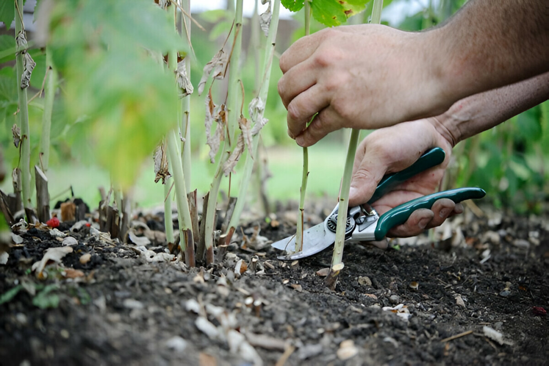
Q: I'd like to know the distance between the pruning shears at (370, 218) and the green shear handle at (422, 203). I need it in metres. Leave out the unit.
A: 0.053
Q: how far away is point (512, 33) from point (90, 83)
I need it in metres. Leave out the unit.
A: 0.301
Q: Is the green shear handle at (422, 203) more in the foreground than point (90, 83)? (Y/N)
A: N.
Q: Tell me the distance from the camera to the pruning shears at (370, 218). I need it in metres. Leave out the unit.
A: 0.533
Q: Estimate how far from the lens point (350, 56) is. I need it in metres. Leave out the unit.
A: 0.411
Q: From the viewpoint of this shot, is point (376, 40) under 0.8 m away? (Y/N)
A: Y.
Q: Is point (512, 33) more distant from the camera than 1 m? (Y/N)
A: N.
